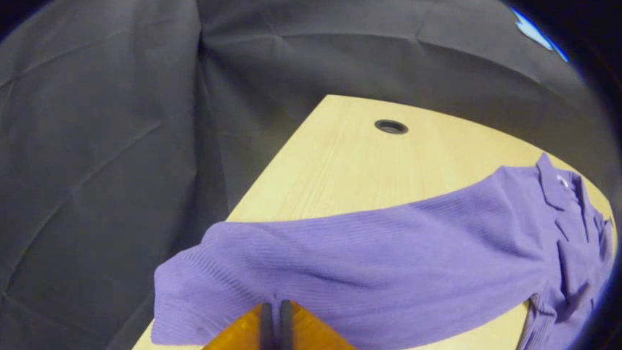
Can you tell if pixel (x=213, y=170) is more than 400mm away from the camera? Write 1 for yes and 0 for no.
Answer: 1
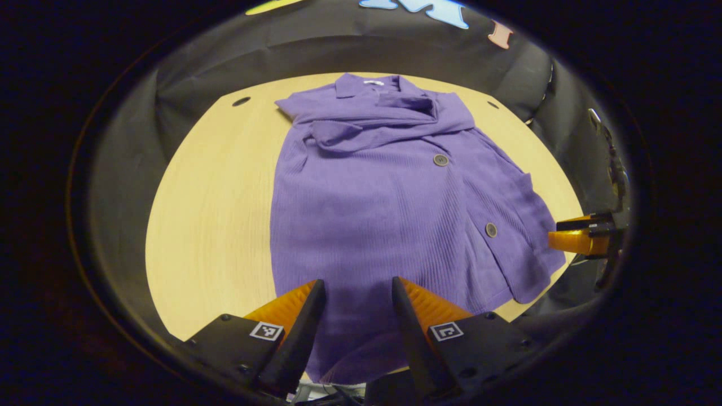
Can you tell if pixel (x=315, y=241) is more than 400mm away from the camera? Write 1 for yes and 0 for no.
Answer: 0
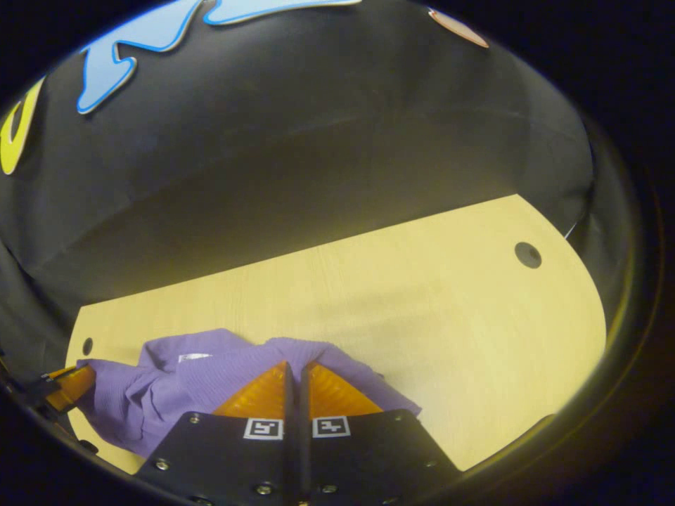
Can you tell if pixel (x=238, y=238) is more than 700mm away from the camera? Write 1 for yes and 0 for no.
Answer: 0
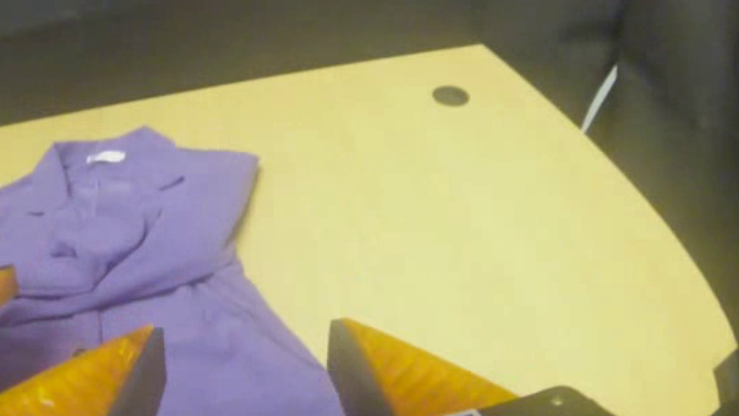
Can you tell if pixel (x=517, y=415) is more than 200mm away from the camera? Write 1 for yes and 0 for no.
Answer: 0
